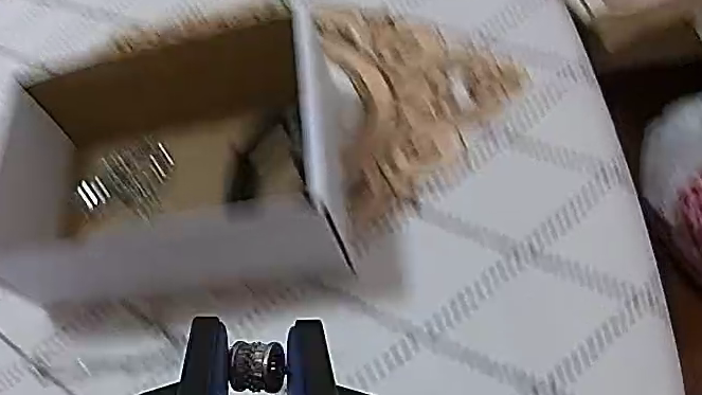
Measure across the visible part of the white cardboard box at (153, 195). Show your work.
Physical span ≈ 13.4 cm
Edges: (136, 51), (165, 292)
Apparent span = sqrt((165 - 136)^2 + (292 - 51)^2) = 243 px
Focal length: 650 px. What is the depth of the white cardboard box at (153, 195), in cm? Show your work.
Distance = focal length * physical span / apparent span = 650 * 13.4 / 243 = 35.8 cm
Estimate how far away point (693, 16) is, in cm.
58.8
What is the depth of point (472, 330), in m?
0.281
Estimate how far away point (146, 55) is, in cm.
35.5
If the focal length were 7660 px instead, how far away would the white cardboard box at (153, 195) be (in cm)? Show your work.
Distance = focal length * physical span / apparent span = 7660 * 13.4 / 243 = 422.4 cm
